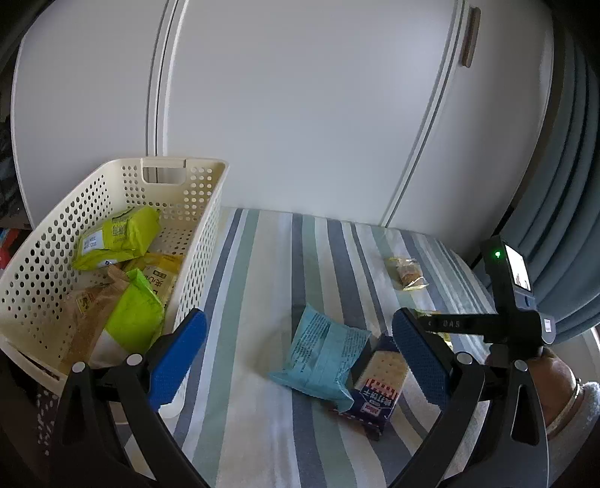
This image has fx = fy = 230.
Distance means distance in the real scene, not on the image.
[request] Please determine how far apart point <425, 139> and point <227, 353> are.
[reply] 45.2 cm
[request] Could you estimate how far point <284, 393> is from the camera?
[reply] 17.6 cm
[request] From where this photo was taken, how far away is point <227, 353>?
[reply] 19.5 cm
